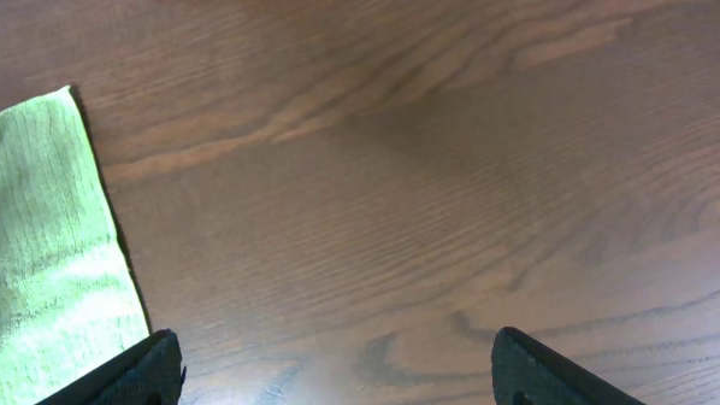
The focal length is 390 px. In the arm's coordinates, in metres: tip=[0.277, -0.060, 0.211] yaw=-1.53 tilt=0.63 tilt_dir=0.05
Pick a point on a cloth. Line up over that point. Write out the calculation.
Cloth: pixel (47, 315)
Where the gripper would land: (335, 313)
Offset right in the image ≈ -0.232 m
Offset up in the image ≈ -0.004 m
Image right, in the arm's axes = (cos(yaw), sin(yaw)) = (cos(-1.53), sin(-1.53)) = (0.041, -0.999)
Image up, in the arm's axes = (-sin(yaw), cos(yaw)) = (0.999, 0.041)
Move = offset right · image right + offset up · image up = -0.232 · (0.041, -0.999) + (-0.004) · (0.999, 0.041) = (-0.014, 0.232) m
Target = tip + move = (0.277, -0.060) + (-0.014, 0.232) = (0.263, 0.172) m
Distance to move = √((-0.014)² + 0.232²) = 0.232 m
Already lined up (within 0.02 m)? 0.232 ≥ 0.02, so no
